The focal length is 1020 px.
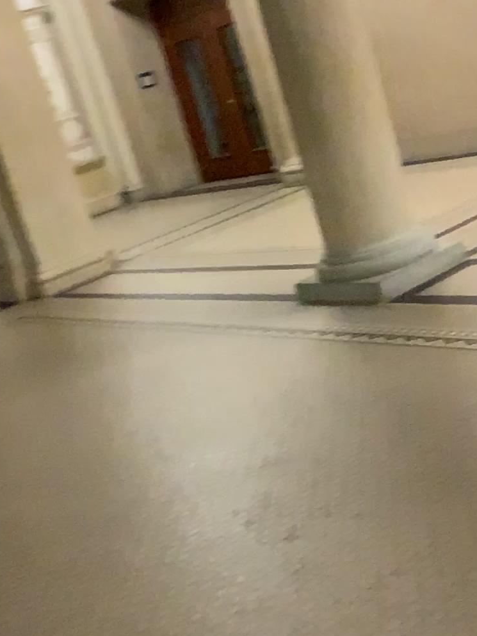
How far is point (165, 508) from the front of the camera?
3663 mm

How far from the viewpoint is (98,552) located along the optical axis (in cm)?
346

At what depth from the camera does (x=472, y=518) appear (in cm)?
295

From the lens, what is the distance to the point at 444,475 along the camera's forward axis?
10.8 feet

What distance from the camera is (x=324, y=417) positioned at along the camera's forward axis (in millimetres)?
4094

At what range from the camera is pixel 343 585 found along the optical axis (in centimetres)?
280

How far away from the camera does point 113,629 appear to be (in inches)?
115
